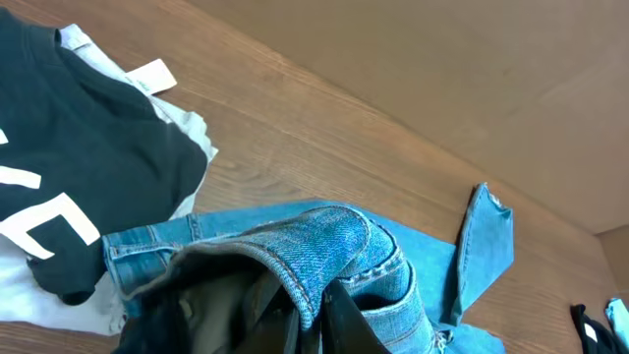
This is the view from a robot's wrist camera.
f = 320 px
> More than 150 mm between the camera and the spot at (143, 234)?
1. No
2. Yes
2
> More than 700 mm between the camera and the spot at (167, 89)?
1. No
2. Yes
1
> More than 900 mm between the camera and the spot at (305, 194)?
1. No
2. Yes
1
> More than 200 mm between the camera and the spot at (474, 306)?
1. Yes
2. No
1
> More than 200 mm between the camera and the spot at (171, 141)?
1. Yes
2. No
1
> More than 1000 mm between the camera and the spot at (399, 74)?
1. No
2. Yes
1
